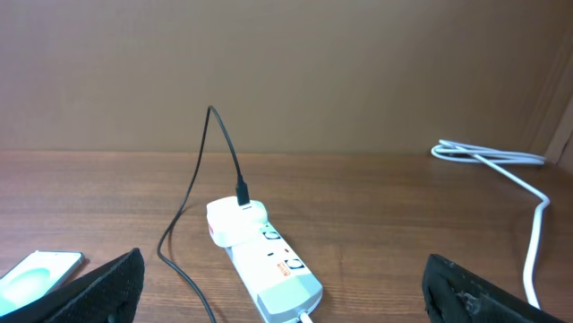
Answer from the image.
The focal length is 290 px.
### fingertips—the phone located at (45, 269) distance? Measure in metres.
Estimated at 0.368 meters.

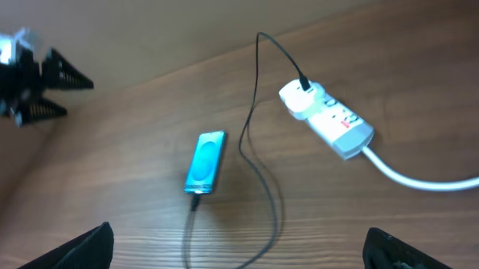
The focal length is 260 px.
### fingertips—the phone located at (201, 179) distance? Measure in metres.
Estimated at 0.442 meters.

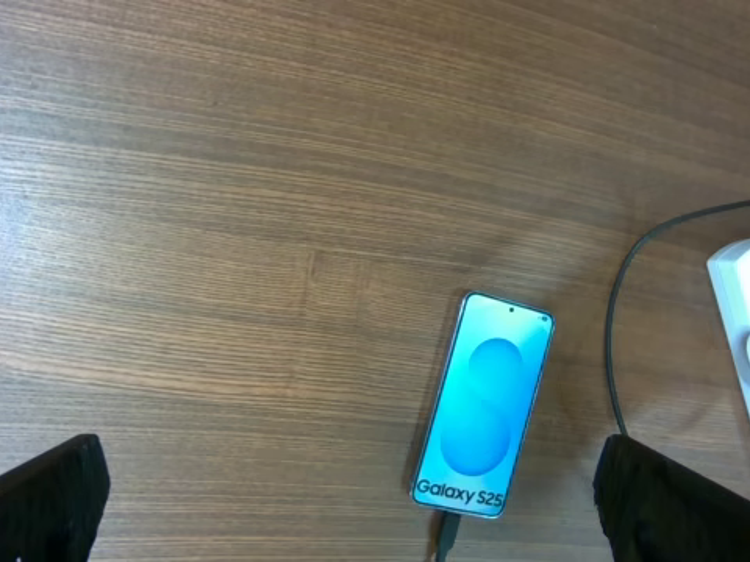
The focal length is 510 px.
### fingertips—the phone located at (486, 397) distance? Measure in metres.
Estimated at 0.264 meters.

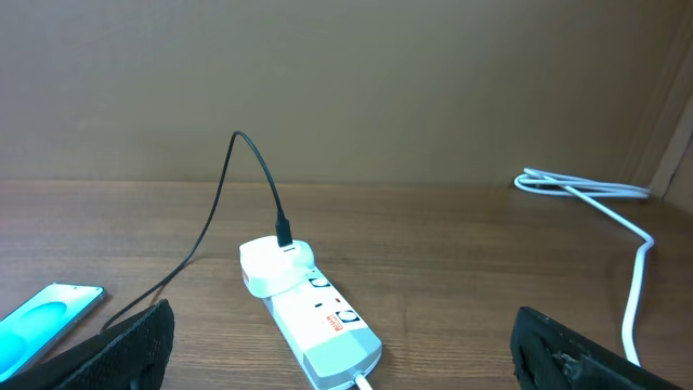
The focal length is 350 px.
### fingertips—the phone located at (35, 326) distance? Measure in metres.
Estimated at 0.374 meters.

